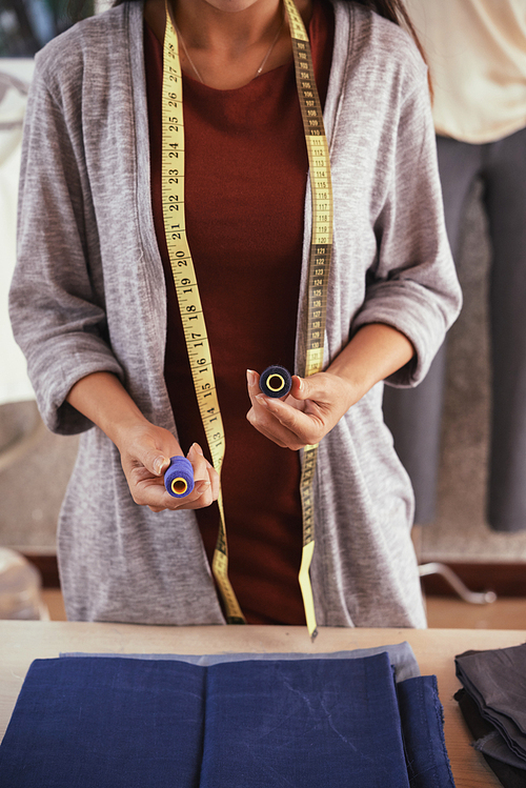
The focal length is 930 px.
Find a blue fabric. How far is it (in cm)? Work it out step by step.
Pixel: (396, 657)
Edge pixels: (64, 653), (415, 660)
Apparent span = √((415 - 64)² + (660 - 653)²) = 351 px
Physical span ≈ 31.6 cm
Depth = focal length × physical span / apparent span = 930 × 31.6 / 351 = 83.7 cm
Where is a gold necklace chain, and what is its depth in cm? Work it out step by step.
Pixel: (257, 69)
Edge pixels: (186, 56), (275, 45)
Apparent span = √((275 - 186)² + (56 - 45)²) = 90 px
Physical span ≈ 8.9 cm
Depth = focal length × physical span / apparent span = 930 × 8.9 / 90 = 92.0 cm
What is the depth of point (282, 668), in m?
0.81
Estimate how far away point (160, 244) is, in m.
0.90
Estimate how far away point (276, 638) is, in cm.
89.4
